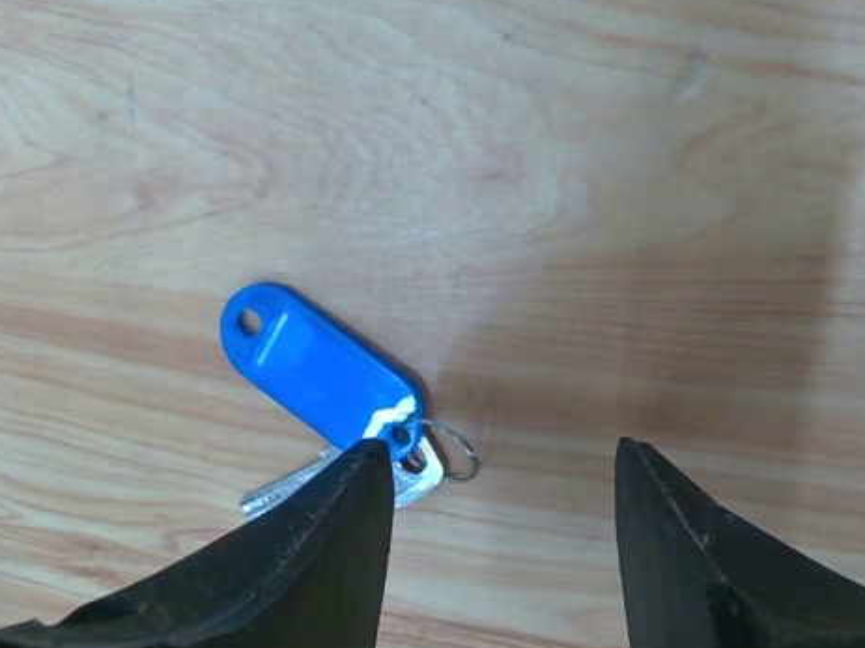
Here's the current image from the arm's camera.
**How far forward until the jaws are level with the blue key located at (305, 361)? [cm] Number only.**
2.2

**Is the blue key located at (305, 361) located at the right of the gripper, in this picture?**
no

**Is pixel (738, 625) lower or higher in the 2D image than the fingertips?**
lower

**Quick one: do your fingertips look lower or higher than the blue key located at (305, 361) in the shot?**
lower

